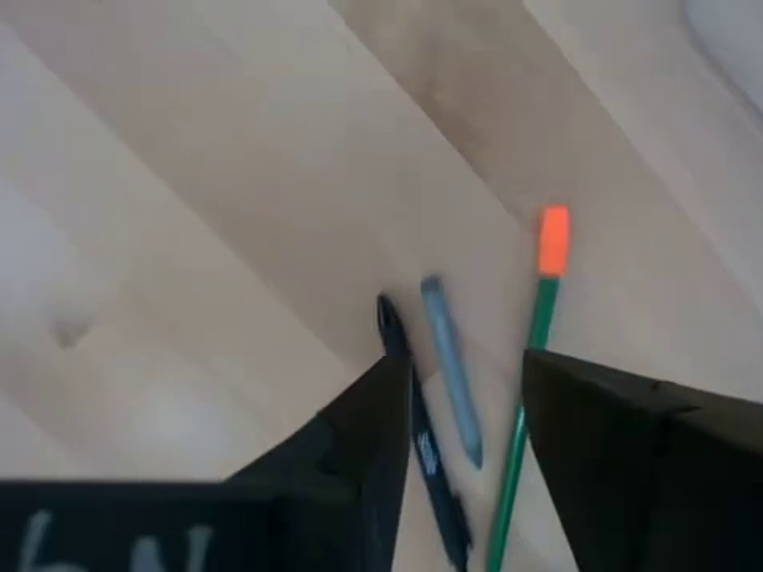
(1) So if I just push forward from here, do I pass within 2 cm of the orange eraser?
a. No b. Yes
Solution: a. No
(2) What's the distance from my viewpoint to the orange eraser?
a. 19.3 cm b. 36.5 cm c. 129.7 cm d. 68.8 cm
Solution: a. 19.3 cm
